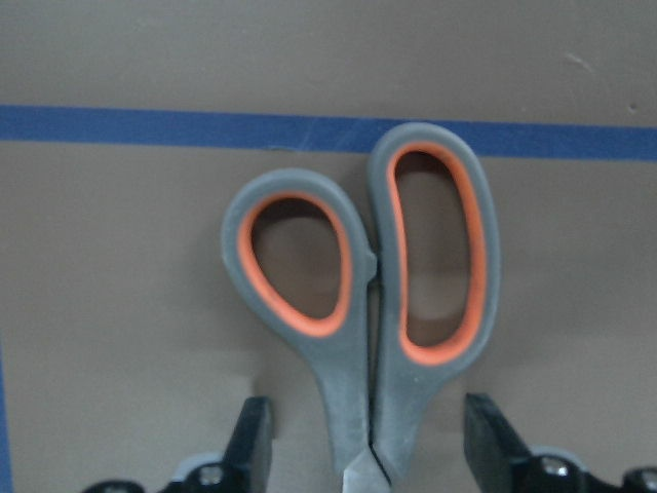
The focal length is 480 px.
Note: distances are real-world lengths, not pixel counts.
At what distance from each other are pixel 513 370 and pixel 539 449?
28 millimetres

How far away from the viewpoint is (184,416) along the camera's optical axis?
0.490 feet

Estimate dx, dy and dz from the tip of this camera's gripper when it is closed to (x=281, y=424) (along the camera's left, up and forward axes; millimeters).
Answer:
(27, 2, -10)

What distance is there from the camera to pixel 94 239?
14.1cm

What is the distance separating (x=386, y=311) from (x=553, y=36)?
92 mm

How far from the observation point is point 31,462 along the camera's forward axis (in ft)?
0.494

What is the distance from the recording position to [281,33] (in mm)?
134

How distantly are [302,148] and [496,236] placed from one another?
0.208ft

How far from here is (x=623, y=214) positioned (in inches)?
5.63

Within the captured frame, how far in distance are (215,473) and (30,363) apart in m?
0.077

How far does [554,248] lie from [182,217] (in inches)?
4.41

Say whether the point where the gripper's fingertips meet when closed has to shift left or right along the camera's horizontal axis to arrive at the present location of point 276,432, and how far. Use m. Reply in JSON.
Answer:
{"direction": "left", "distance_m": 0.029}

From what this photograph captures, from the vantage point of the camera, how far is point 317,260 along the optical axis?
0.143 meters

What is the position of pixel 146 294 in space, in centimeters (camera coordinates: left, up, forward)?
(5.5, -1.4, 14.3)

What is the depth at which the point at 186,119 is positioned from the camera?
136mm

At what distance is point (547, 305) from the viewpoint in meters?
0.147

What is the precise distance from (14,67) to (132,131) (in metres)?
0.037

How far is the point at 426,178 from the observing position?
14.0cm

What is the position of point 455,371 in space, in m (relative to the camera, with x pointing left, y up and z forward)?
(-0.038, -0.037, 0.143)

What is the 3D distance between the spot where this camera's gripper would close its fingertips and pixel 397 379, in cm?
2.9

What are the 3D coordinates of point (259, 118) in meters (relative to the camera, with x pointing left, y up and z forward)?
(0.020, 0.037, 0.137)
